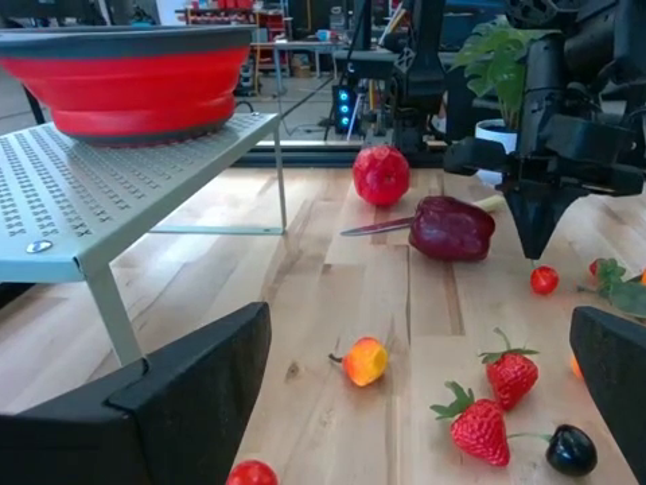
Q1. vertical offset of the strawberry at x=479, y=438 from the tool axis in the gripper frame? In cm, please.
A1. 12.3 cm down.

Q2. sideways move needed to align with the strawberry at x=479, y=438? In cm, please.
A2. 4.2 cm to the right.

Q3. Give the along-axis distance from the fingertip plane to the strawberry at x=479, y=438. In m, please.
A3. 0.090 m.

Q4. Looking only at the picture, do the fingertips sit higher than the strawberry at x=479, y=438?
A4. Yes.

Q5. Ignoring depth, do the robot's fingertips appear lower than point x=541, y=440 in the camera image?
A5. No.

